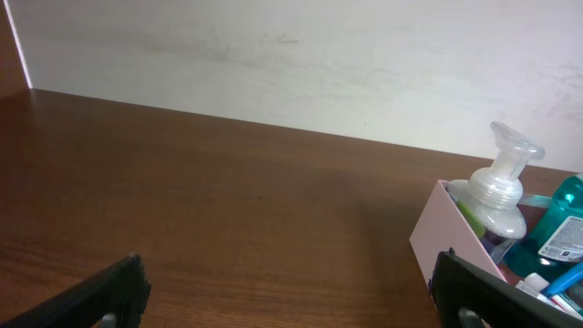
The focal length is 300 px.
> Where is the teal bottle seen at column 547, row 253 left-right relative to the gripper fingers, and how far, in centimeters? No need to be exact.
right 28
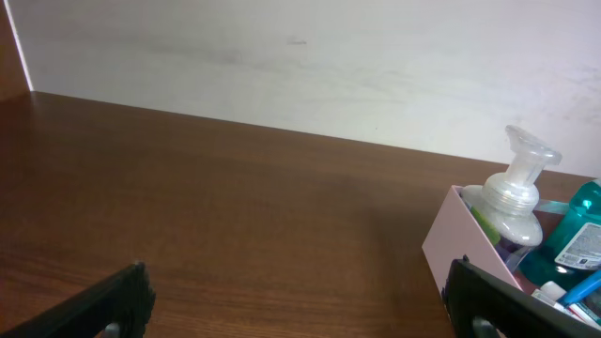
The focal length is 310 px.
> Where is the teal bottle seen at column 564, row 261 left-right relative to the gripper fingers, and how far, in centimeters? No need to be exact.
right 28
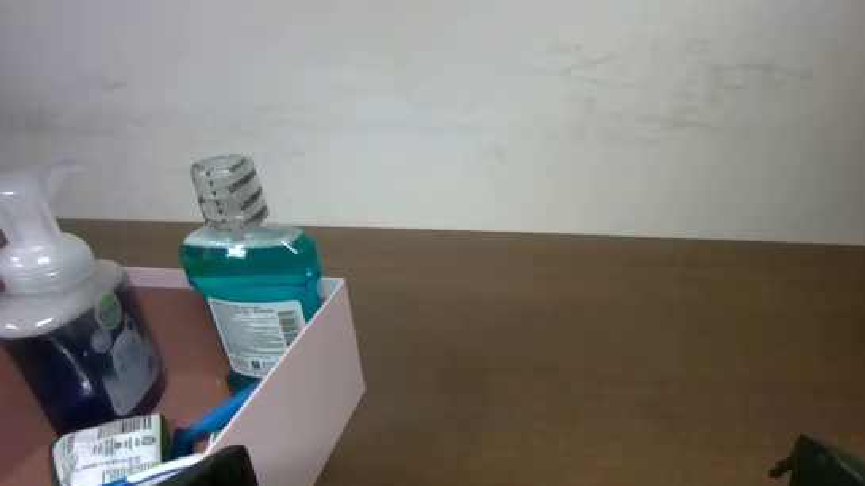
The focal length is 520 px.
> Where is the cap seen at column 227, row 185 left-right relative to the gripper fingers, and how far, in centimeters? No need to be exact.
left 14
